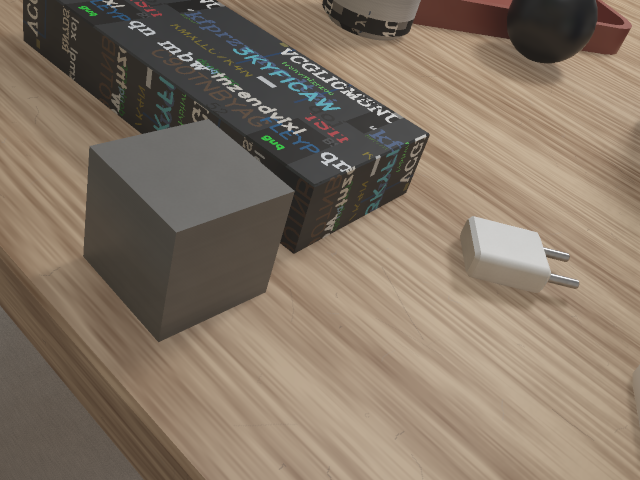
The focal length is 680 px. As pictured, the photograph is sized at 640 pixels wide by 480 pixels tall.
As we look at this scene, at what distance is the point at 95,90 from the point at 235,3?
7.02 inches

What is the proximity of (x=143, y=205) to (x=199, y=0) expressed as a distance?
20.2 cm

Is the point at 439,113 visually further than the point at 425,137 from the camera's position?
Yes

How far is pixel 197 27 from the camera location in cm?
34.5

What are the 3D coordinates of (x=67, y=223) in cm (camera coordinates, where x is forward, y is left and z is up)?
(26.4, 9.8, 0.6)

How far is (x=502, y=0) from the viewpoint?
0.645 meters

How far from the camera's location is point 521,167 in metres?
0.398

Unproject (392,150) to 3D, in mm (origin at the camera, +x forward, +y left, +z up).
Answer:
(300, -32, 39)

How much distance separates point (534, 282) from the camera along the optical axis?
30.0cm

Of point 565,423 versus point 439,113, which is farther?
point 439,113

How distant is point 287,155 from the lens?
274 mm

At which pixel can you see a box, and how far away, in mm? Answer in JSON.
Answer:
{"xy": [241, 94], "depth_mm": 303}

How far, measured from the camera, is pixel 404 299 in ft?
0.921

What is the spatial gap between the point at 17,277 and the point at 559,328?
21.6 cm

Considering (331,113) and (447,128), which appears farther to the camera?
(447,128)

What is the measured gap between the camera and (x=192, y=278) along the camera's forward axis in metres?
0.222

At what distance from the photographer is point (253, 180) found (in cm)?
23.2

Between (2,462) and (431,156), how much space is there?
94.9 centimetres
